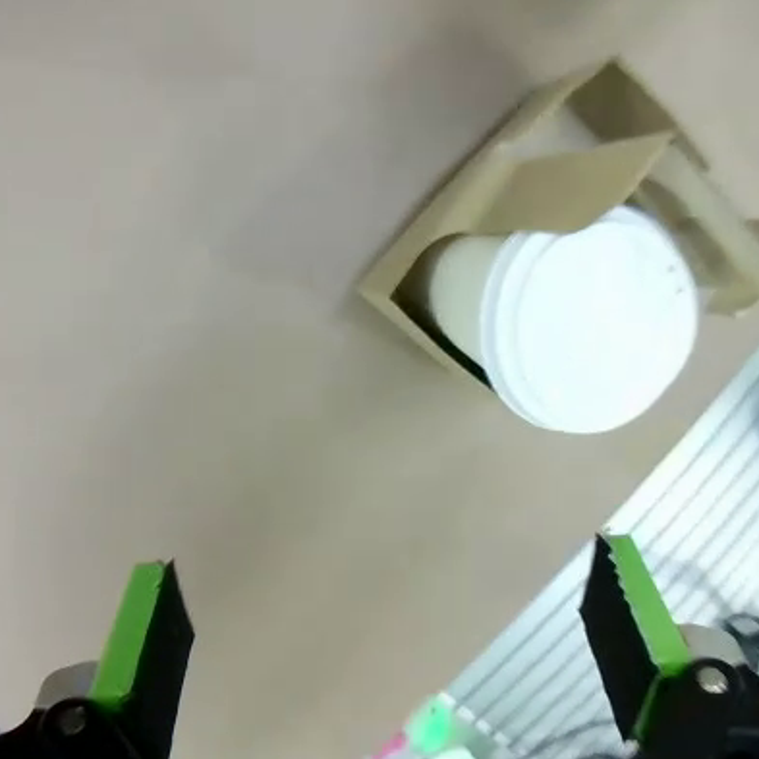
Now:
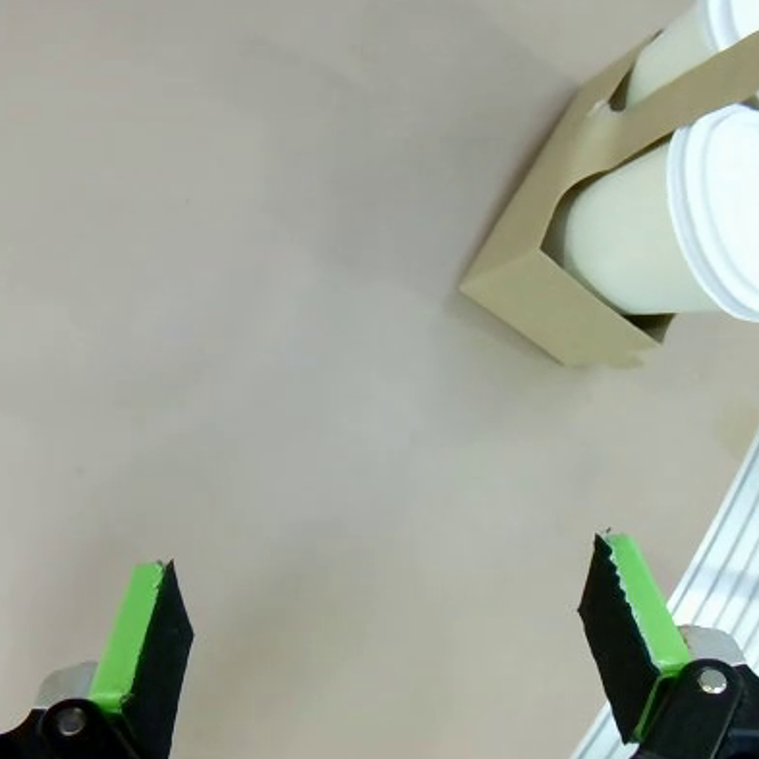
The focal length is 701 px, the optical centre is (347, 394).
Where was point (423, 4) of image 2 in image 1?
out of view
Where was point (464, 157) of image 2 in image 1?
[385, 158]
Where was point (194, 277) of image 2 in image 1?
[106, 270]
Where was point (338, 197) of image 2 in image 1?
[248, 198]
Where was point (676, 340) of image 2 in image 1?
hidden
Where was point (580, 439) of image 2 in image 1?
[463, 444]
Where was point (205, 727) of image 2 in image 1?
[101, 639]
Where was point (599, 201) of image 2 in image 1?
[457, 263]
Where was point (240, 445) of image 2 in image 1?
[138, 421]
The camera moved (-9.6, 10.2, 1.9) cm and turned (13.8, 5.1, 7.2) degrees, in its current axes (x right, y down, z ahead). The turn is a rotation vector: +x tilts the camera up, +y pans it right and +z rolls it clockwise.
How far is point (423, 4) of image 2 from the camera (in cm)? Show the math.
Same point in image 1: out of view, so can't triangulate
Depth ≈ 40.4 cm
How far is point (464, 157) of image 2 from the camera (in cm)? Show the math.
Same point in image 1: (385, 158)
Lens distortion: too large to triangulate
Depth ≈ 40.2 cm
